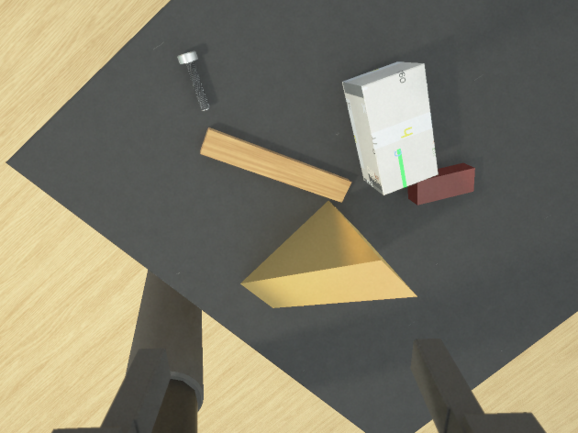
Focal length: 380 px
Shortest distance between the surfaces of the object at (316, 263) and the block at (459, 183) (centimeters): 6.4 cm
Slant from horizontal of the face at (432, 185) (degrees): 0°
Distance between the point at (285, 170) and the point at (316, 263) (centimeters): 9.1 cm
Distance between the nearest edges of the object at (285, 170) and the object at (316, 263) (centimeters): 0.5 cm
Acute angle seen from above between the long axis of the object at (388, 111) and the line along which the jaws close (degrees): 75°
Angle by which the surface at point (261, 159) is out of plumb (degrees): 90°
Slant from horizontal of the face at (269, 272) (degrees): 90°
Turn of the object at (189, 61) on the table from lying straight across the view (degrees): 75°
